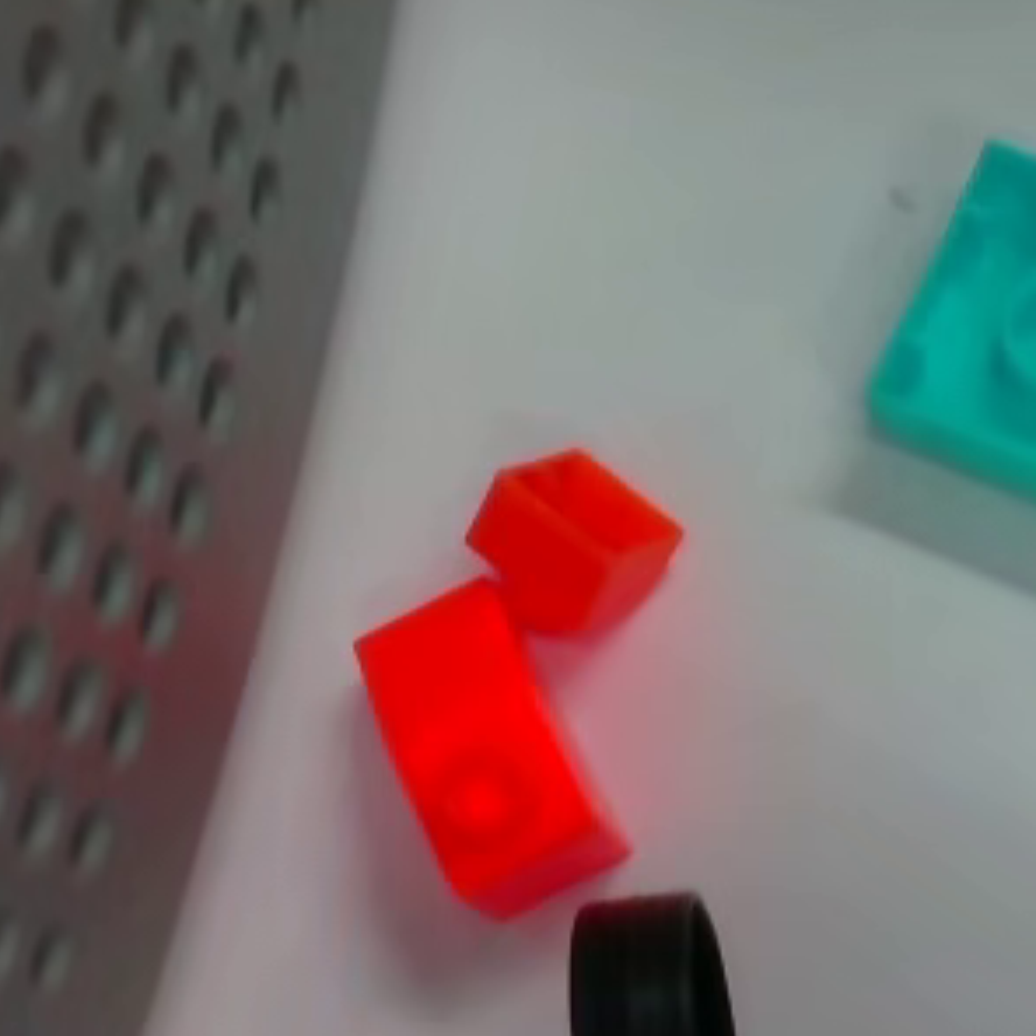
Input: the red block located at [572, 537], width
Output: 1.9 cm
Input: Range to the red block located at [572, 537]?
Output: 21.4 cm
